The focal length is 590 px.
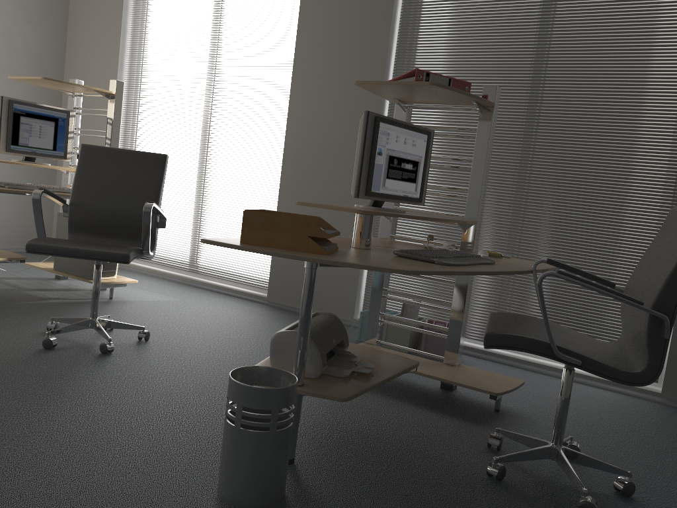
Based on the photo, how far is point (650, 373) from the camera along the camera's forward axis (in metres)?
1.85

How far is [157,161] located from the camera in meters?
3.35

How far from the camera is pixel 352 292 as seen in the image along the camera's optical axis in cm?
430

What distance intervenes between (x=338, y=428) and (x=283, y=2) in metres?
3.55

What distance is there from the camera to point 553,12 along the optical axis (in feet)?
11.9

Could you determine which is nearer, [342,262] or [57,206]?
[342,262]

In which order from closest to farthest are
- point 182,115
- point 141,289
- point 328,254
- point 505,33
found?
point 328,254
point 505,33
point 141,289
point 182,115

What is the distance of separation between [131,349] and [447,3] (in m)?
2.98

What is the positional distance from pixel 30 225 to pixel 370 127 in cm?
461

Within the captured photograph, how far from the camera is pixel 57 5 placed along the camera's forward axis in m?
5.73

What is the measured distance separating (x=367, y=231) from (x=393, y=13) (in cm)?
235

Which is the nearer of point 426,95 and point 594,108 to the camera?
point 426,95

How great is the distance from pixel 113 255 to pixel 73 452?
3.68ft

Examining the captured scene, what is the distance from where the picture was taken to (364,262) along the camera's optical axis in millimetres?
1907

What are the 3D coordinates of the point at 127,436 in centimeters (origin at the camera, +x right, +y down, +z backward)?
(-75, 65, -208)

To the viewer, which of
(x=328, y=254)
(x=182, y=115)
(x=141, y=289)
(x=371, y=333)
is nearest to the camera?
(x=328, y=254)

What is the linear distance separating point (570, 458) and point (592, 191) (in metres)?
1.91

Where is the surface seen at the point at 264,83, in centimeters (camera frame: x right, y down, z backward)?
(-62, -142, -488)

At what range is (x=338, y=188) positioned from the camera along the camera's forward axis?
433 centimetres

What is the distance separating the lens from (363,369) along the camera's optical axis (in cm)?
221

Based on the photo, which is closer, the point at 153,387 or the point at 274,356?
the point at 274,356

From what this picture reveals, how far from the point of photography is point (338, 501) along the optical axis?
1.82 metres

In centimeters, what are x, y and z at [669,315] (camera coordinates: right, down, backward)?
(103, 19, -182)
